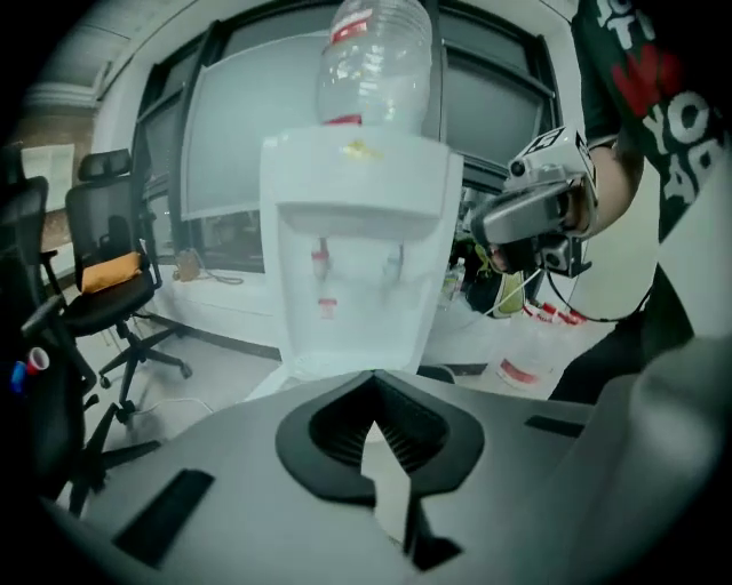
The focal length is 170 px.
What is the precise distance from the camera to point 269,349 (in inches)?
31.50

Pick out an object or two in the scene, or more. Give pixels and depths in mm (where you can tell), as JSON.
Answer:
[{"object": "empty water bottle", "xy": [527, 369]}, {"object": "dispenser", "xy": [353, 240], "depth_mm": 258}]

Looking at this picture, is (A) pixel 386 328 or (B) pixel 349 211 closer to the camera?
(B) pixel 349 211

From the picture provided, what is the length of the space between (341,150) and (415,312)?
0.938ft

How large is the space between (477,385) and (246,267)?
1.546 m

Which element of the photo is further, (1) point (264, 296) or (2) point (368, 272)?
(1) point (264, 296)

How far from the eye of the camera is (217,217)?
0.905 meters

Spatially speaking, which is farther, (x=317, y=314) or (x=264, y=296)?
(x=264, y=296)

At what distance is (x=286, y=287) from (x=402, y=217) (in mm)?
226

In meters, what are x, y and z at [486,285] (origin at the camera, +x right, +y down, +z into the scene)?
(0.540, -0.018, 0.693)

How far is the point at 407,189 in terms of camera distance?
22.5 cm

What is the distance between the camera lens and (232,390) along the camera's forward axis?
0.628m

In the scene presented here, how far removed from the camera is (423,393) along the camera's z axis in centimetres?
7.5

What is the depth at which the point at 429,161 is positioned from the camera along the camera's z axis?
0.687 ft

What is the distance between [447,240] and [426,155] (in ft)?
0.432

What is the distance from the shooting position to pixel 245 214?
901mm

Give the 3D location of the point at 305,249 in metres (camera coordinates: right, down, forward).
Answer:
(-0.098, -0.063, 0.262)

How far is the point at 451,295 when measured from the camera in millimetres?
785
